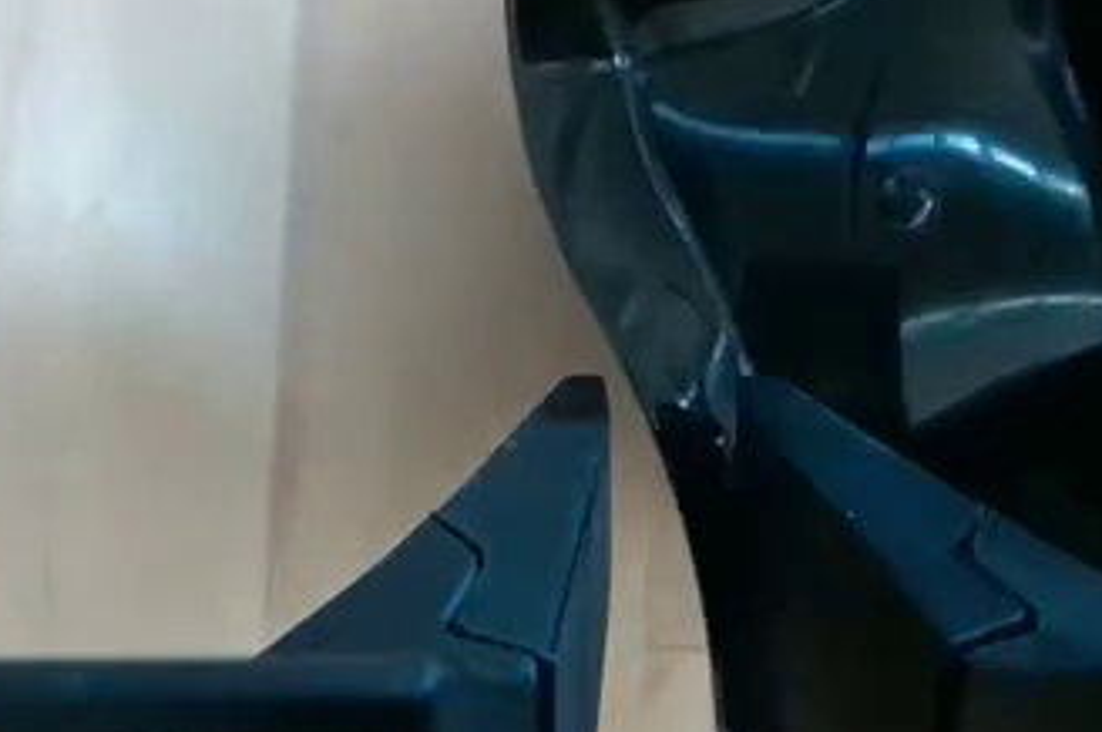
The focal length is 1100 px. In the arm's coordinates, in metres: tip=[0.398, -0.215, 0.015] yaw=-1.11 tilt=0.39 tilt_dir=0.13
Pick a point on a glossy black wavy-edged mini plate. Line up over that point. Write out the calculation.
Glossy black wavy-edged mini plate: pixel (1012, 159)
Going straight down, the gripper lands at: (699, 436)
Offset right in the picture ≈ 0.034 m
Offset up in the picture ≈ 0.029 m
Picture right, in the arm's axes = (cos(yaw), sin(yaw)) = (cos(-1.11), sin(-1.11)) = (0.445, -0.896)
Picture up, in the arm's axes = (-sin(yaw), cos(yaw)) = (0.896, 0.445)
Move = offset right × picture right + offset up × picture up = 0.034 × (0.445, -0.896) + 0.029 × (0.896, 0.445) = (0.041, -0.018) m
Goal = tip + move = (0.398, -0.215) + (0.041, -0.018) = (0.439, -0.233) m
Distance to move = √(0.041² + (-0.018)²) = 0.045 m
Lined up before moving (within 0.02 m)? 0.045 ≥ 0.02, so no
